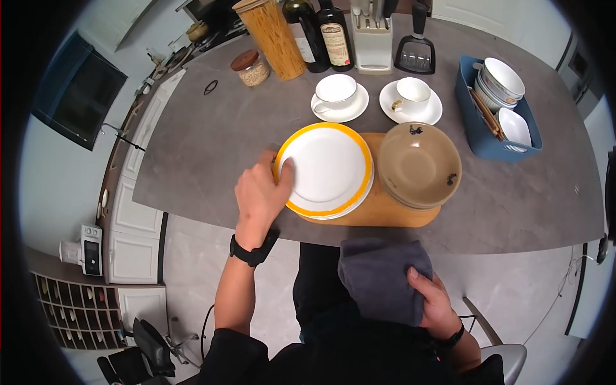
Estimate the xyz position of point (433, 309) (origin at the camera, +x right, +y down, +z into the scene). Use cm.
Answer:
(15.9, 16.1, 21.1)

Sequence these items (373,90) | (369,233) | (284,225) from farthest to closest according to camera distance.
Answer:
1. (373,90)
2. (284,225)
3. (369,233)

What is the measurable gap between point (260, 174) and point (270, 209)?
0.194 feet

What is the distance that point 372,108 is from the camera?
1.359ft

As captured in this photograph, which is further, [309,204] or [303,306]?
[303,306]

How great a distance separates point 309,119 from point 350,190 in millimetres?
225

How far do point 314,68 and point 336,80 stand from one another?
145 millimetres

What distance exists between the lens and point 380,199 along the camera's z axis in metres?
0.343

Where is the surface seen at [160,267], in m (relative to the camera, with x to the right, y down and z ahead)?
(-1.664, 0.744, 1.439)

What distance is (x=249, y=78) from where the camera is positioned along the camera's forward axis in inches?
19.30

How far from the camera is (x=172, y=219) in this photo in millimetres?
1659

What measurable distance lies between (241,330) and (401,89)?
0.579 m

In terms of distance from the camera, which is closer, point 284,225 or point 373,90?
point 284,225

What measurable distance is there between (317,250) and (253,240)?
10.28 inches

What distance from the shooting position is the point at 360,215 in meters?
0.341

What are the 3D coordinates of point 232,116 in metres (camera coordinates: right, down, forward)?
(-0.275, -0.242, 0.533)

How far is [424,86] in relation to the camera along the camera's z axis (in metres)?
0.325

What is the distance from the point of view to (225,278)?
0.987 ft

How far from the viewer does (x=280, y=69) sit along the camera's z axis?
1.576 ft

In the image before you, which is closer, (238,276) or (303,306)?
(238,276)

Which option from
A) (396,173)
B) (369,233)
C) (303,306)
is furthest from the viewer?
(303,306)

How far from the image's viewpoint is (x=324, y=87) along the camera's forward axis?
38.6 centimetres

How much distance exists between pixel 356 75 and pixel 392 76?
0.097 meters
